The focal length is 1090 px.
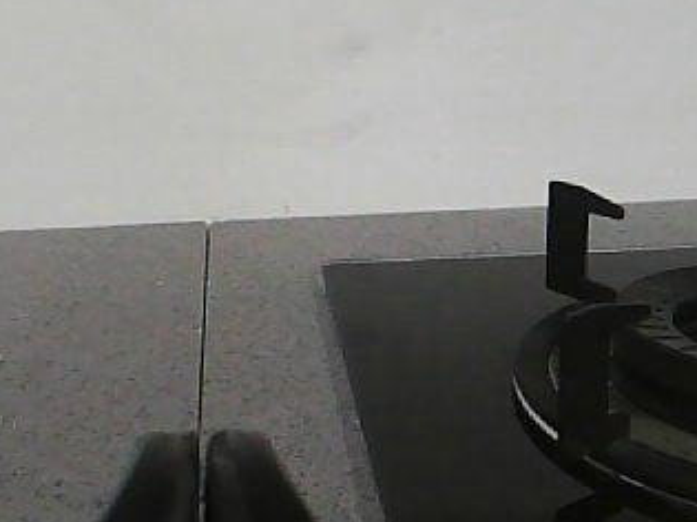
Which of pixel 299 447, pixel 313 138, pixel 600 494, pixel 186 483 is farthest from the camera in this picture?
pixel 313 138

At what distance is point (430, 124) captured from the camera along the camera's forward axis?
65.3 centimetres

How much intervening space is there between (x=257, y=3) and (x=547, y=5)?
16.3 cm

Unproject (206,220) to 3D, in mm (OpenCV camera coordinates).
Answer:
(-84, -24, 646)

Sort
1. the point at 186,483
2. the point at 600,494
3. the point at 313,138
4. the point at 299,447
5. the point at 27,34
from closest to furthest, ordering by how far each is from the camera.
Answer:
the point at 186,483
the point at 600,494
the point at 299,447
the point at 27,34
the point at 313,138

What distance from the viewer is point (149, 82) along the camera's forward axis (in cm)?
62.4

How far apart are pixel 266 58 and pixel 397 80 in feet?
0.252

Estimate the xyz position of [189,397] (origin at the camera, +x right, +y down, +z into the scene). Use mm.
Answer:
(-61, 53, 421)

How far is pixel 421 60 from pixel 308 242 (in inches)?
5.13

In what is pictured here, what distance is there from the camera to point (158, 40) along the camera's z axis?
61.6cm

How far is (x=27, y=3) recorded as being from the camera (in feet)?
1.970

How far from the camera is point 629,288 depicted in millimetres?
456

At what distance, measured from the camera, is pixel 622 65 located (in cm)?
65.2

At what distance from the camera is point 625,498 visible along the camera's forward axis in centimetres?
34.8

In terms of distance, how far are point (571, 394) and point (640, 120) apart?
0.325 m

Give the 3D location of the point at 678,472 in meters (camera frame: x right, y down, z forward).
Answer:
(0.100, 0.065, 0.356)

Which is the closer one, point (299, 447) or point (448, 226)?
point (299, 447)

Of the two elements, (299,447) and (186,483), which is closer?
(186,483)

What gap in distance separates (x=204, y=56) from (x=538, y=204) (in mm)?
220

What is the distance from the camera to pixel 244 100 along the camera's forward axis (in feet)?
2.080

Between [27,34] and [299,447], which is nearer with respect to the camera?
[299,447]

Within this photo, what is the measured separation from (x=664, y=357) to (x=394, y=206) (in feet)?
0.955

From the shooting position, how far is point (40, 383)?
0.432 metres
